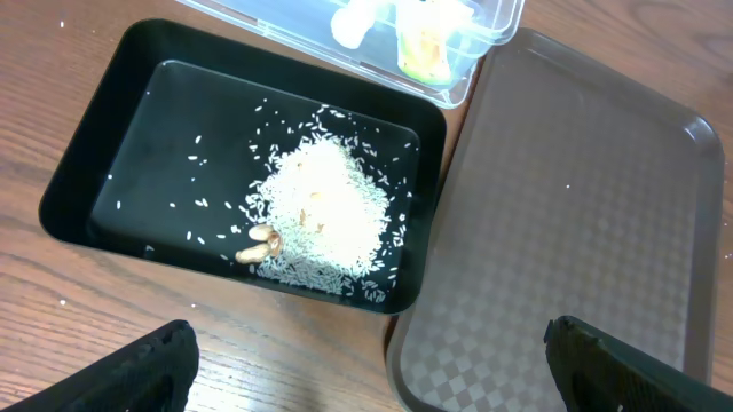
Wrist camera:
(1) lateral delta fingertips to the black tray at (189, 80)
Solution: Left 0.159 m
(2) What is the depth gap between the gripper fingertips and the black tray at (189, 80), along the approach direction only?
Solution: About 0.272 m
